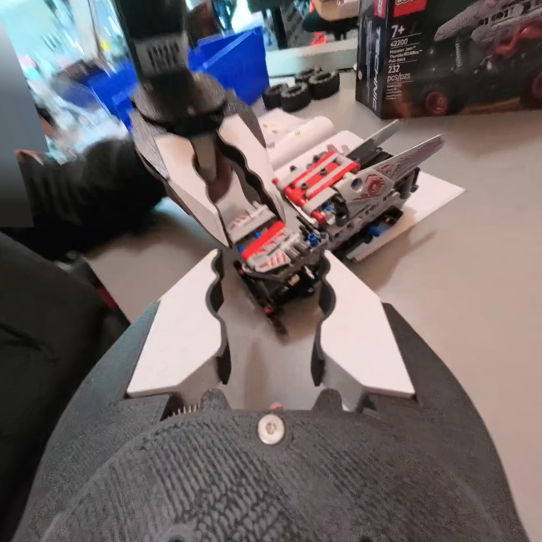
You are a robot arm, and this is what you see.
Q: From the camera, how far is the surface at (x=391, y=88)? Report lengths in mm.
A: 292
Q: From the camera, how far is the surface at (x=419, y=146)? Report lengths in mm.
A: 158
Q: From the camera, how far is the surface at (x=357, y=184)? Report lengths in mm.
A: 146
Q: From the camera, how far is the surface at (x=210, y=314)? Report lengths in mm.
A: 84
